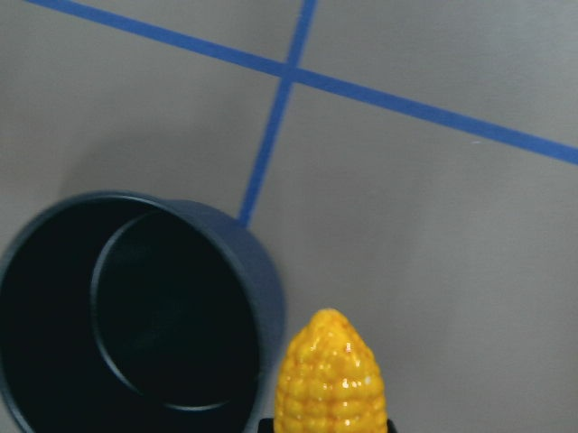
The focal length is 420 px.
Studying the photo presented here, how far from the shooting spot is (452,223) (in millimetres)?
278

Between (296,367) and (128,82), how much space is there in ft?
0.85

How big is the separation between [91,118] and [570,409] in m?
0.40

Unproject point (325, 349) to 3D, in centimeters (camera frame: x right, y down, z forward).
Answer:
(1.3, 4.8, 14.7)

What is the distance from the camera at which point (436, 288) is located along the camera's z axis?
0.28 m

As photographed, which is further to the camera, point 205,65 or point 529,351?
point 205,65

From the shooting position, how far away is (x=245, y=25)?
29.8cm

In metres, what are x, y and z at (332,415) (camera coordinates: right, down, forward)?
(0.015, 0.067, 0.139)

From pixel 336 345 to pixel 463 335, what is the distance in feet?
0.56

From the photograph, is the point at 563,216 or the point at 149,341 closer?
the point at 563,216

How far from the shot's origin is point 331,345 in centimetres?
14.8

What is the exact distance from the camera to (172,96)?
311 mm

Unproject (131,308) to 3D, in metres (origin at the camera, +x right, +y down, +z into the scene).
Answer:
(-0.119, 0.070, 0.314)

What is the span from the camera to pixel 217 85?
0.30 metres

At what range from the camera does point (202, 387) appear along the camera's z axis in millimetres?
307

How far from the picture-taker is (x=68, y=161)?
0.33m

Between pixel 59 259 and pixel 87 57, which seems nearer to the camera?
pixel 59 259

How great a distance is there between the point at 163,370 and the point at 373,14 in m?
0.29

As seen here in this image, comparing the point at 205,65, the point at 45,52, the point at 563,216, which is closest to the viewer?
the point at 563,216

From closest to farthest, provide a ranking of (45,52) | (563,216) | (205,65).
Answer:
(563,216), (205,65), (45,52)

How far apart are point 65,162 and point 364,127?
23.4 cm

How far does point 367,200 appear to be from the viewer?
0.943 feet

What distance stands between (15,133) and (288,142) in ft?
0.74
